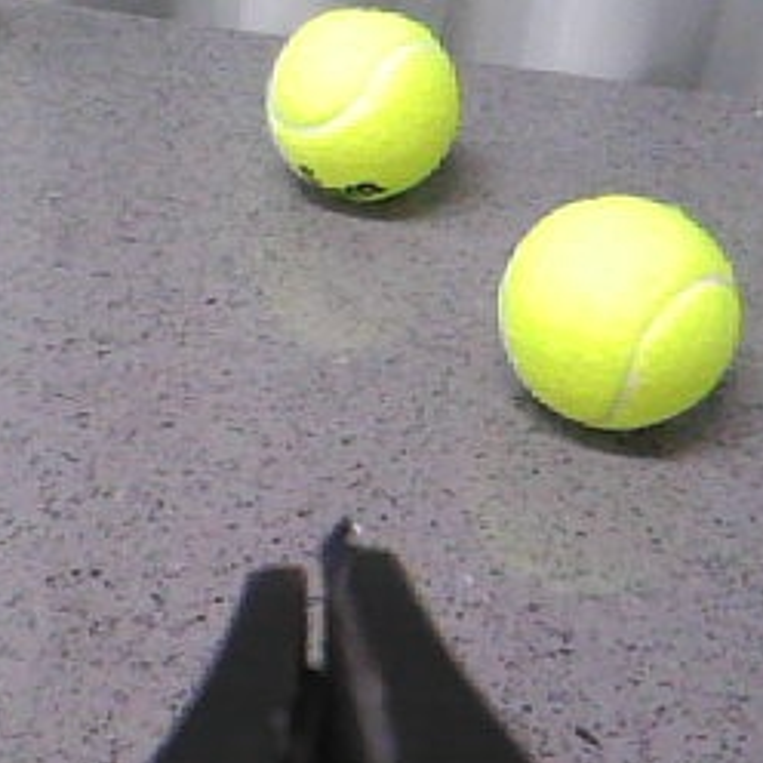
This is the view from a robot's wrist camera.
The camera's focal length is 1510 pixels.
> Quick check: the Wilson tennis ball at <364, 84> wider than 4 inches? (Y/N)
N
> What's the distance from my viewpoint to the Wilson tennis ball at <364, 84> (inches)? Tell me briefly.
Its depth is about 19.8 inches.
